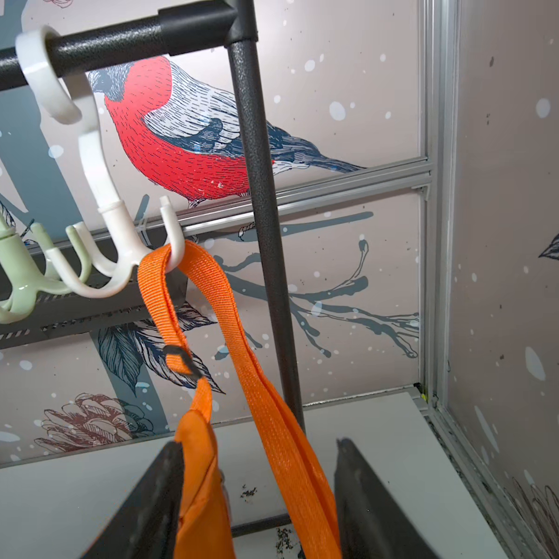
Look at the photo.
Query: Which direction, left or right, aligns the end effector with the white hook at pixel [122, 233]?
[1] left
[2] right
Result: 1
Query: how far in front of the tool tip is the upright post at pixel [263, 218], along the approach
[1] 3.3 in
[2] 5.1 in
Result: 2
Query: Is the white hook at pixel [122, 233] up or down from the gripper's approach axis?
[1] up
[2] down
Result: 1
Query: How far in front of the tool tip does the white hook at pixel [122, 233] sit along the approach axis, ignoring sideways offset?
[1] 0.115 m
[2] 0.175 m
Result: 1
